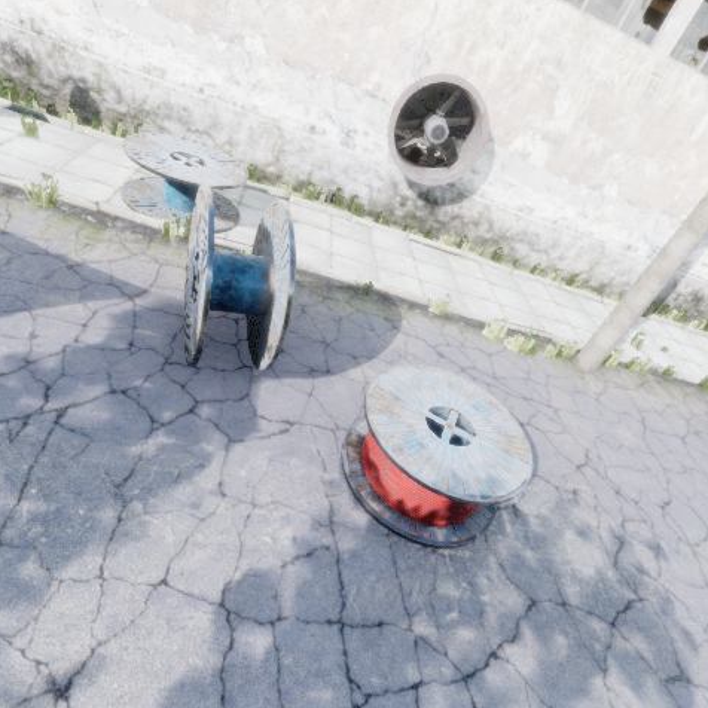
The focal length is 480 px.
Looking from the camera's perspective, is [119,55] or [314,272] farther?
[119,55]

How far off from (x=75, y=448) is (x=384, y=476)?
3.10 meters

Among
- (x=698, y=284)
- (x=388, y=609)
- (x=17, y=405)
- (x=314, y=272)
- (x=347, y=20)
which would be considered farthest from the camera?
(x=698, y=284)

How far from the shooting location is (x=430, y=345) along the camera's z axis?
27.4 ft

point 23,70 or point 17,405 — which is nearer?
point 17,405

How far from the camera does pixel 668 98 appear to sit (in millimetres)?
10779

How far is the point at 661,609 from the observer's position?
5395 millimetres

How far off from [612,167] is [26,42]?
1302 cm

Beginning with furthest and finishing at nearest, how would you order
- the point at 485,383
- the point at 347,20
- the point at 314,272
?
the point at 347,20
the point at 314,272
the point at 485,383

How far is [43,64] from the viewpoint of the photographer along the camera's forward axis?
33.6 feet

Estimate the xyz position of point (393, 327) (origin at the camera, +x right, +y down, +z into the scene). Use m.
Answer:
(0.72, -0.45, 8.42)

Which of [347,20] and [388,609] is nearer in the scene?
[388,609]

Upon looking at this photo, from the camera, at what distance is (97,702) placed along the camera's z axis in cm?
326

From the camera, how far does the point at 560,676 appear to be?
4.38 meters

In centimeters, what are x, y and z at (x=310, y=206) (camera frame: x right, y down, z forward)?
(-99, -343, 1136)

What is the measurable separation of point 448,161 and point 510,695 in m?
10.9

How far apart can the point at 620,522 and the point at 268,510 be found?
16.1 ft

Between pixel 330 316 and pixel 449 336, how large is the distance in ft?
7.67

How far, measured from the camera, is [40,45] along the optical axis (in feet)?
32.9

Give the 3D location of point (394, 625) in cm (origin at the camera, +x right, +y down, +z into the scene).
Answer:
(39, 252, 429)

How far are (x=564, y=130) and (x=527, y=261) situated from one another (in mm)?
3332

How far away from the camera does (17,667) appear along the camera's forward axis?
10.8 feet

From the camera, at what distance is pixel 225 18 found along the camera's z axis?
9813 millimetres
